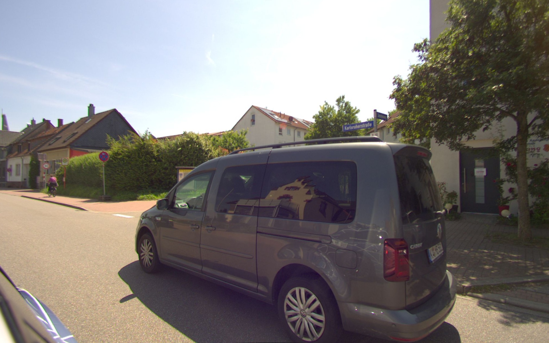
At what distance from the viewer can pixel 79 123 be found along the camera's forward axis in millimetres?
38971

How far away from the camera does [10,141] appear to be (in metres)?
49.0

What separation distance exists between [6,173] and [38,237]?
52.7m

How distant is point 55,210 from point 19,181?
123 ft

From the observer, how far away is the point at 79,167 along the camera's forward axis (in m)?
23.0

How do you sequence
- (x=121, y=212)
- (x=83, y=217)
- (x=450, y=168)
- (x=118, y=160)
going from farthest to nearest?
1. (x=118, y=160)
2. (x=121, y=212)
3. (x=83, y=217)
4. (x=450, y=168)

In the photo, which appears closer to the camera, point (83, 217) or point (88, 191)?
point (83, 217)

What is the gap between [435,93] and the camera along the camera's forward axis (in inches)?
271

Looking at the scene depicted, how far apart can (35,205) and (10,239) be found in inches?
480

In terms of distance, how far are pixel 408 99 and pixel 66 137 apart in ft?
132

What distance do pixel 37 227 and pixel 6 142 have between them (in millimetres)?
55038

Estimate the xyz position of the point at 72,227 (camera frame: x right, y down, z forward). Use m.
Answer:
(-5.93, 1.65, 8.53)

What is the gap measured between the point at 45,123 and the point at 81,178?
38.3m

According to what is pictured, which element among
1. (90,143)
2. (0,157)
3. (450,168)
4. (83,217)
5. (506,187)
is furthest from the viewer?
(0,157)

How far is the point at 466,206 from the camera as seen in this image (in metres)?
2.71

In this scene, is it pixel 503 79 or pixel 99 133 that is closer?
pixel 503 79

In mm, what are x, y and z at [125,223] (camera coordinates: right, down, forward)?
(-4695, 1662, 9285)

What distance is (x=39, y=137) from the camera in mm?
39915

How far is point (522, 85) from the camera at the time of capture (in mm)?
4977

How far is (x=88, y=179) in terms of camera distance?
21.5 metres

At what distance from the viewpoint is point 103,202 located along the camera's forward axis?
54.3ft

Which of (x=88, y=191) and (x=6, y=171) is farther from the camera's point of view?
(x=6, y=171)

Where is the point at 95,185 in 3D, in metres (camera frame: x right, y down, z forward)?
(-12.47, 1.00, 20.32)
